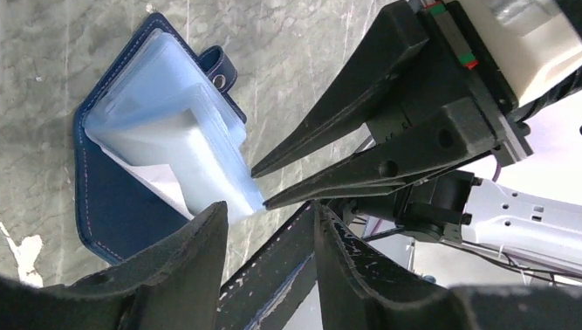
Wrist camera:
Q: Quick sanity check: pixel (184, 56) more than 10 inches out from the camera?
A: no
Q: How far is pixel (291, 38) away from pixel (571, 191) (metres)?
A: 0.566 metres
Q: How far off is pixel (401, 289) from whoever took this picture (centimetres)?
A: 6.9 centimetres
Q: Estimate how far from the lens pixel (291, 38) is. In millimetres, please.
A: 339 millimetres
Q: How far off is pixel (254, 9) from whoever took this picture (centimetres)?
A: 29.1 centimetres
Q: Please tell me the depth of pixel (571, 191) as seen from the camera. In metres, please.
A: 0.622 metres
